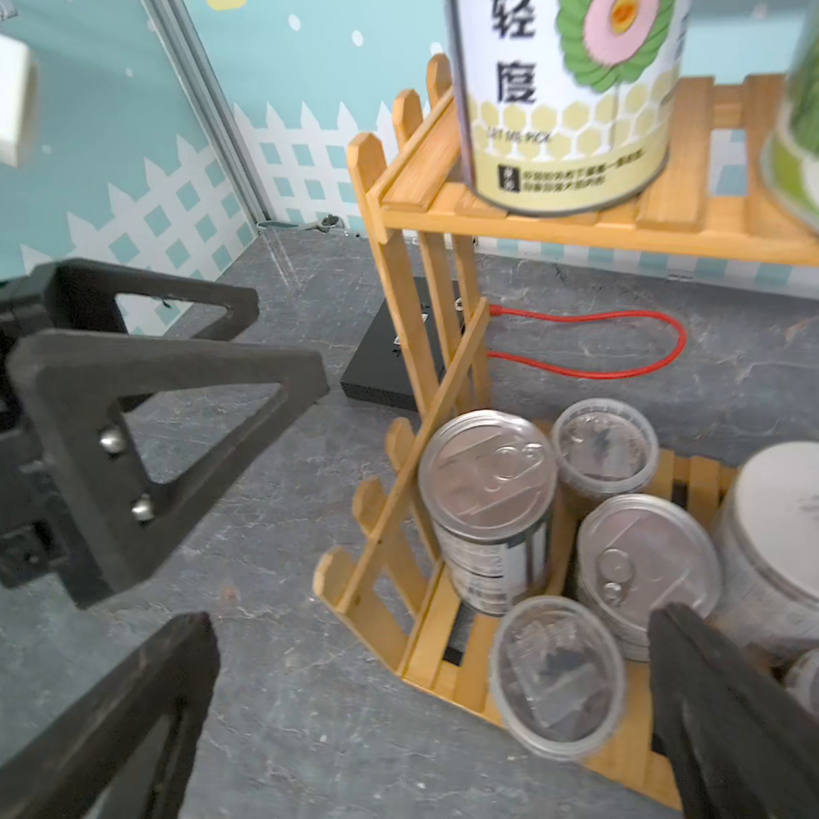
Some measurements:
Q: Calculate the tool-frame translation, excluding approach, that aligns the gripper with the tin @ (566, 31).
A: 34 mm right; 107 mm up
Q: The white-lidded silver canister @ (485, 476), left or right of the fingertips, and how much?
A: 30 mm right
